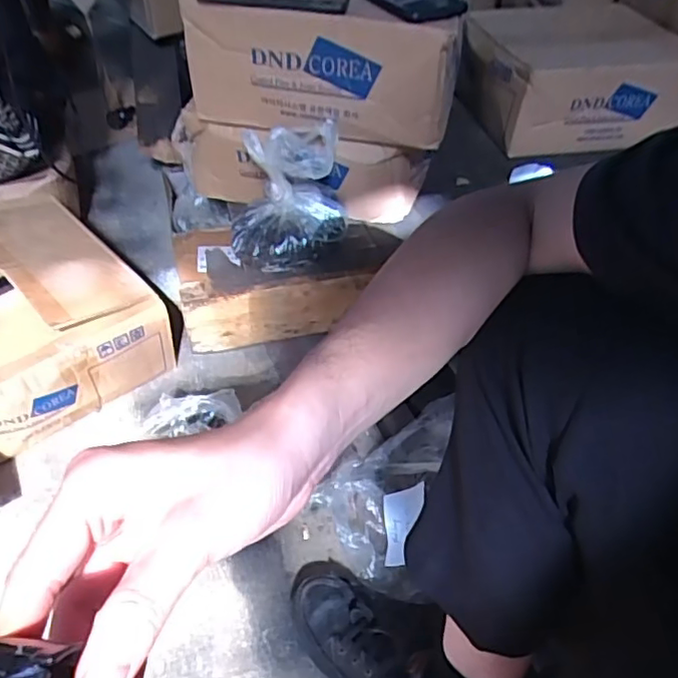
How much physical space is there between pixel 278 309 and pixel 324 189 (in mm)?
171

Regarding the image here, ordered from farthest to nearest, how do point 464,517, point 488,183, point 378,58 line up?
point 488,183 → point 378,58 → point 464,517

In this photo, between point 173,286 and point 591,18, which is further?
point 591,18

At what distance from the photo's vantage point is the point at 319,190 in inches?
31.94

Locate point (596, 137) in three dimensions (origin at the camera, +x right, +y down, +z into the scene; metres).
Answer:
(0.446, -0.344, 1.064)

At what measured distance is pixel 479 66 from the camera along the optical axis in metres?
1.054

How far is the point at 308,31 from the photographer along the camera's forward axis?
29.27 inches

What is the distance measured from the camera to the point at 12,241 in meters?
0.859

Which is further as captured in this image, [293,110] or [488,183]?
[488,183]

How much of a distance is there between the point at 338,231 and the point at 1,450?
0.514m

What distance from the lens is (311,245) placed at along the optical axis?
2.546 ft

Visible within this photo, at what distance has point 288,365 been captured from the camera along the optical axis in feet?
2.990

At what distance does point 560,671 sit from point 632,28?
1.108m

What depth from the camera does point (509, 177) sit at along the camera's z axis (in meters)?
0.980

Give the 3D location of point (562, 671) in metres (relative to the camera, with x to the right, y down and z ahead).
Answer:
(0.237, 0.353, 0.599)

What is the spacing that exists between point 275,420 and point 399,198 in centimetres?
65.0

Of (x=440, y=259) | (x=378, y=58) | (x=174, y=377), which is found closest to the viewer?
(x=440, y=259)

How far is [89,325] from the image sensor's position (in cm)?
75.5

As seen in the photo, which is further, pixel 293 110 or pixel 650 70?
pixel 650 70

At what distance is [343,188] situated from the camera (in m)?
0.823

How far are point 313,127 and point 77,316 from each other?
37.6 cm

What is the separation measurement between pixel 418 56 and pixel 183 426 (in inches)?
20.47

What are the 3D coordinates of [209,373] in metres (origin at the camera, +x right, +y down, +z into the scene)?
(-0.192, 0.054, 0.888)
